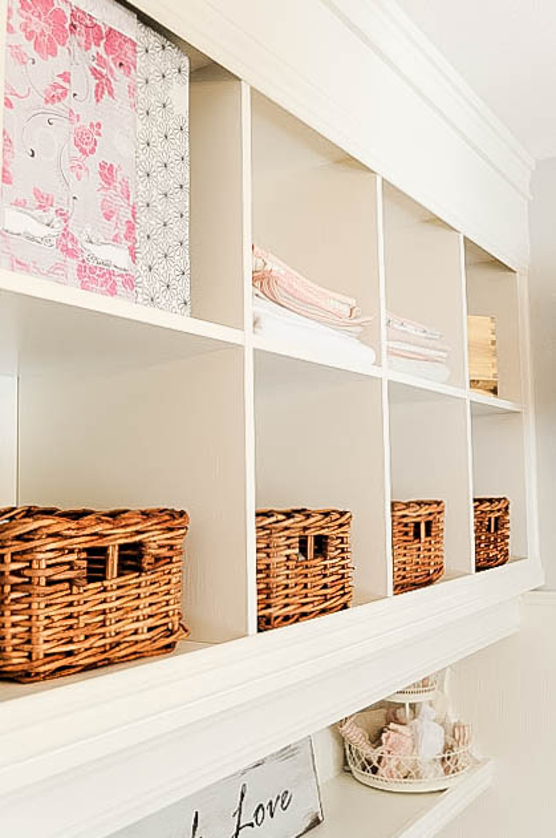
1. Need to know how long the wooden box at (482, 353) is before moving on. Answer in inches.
Approximately 7.2 inches
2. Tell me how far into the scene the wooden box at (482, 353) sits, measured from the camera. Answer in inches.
Approximately 135.8 inches
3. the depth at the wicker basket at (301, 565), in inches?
Approximately 95.2 inches
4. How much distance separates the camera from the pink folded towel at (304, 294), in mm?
Approximately 2504 millimetres
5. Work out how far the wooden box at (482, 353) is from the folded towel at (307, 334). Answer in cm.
Approximately 104.4 centimetres
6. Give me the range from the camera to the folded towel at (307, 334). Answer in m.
Approximately 2.500 metres
